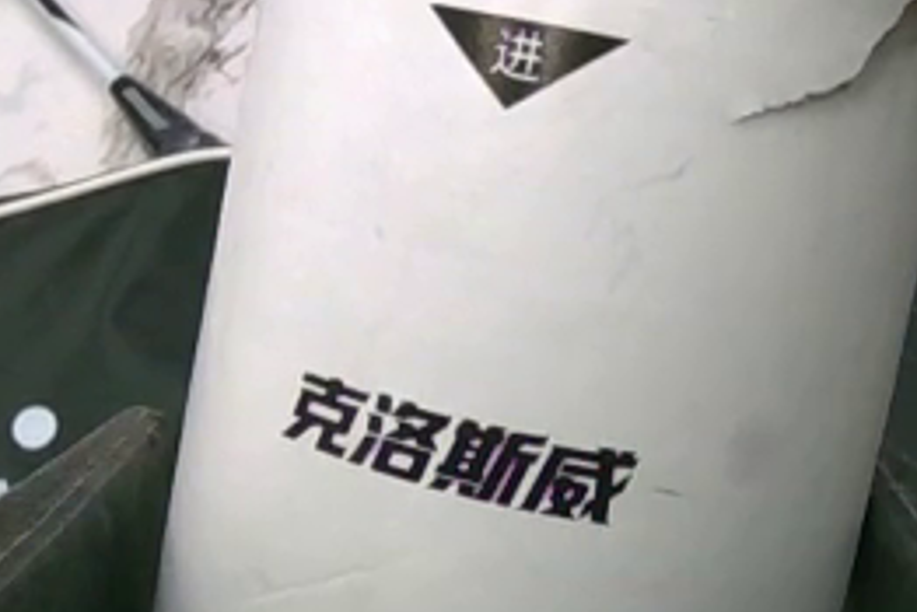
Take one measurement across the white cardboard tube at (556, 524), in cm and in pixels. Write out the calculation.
Real span ≈ 5.3 cm
Edges: (178, 459), (844, 574)
Apparent span = sqrt((844 - 178)^2 + (574 - 459)^2) = 676 px
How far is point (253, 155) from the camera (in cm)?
10.5
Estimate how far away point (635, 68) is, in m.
0.091
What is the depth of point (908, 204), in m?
0.103
